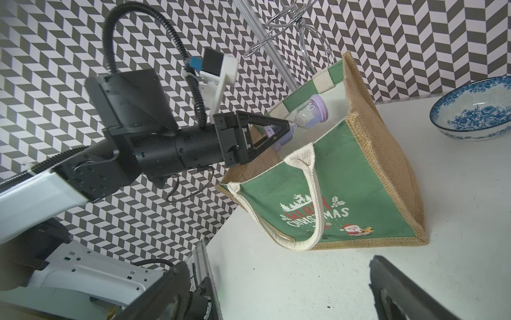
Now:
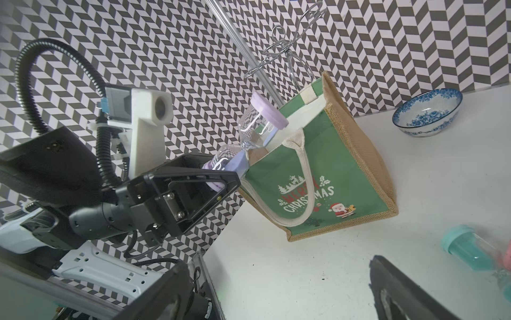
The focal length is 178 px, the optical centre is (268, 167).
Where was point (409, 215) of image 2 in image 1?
[442, 247]
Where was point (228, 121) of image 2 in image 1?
[231, 103]
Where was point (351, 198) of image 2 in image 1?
[369, 221]
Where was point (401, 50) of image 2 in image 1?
[452, 18]
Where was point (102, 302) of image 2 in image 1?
hidden
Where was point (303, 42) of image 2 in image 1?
[320, 5]
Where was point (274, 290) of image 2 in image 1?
[273, 304]
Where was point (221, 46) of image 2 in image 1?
[222, 11]
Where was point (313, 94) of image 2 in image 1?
[329, 81]
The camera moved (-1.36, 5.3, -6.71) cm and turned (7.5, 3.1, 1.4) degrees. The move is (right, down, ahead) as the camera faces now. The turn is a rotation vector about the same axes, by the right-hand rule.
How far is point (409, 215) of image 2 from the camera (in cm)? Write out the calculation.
Match in image 1: (442, 247)
Lens distortion: small, but non-square pixels can throw off triangulation
Estimated depth ≈ 31.6 cm
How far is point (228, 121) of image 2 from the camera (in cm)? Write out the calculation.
Match in image 1: (231, 103)
Lens distortion: small
Corrected for the turn = (231, 103) rotated by (-7.5, -3.1, -1.4) degrees = (221, 129)
Parallax in y = 129 - 121 = 8 px, too small to triangulate
Estimated depth ≈ 78.7 cm
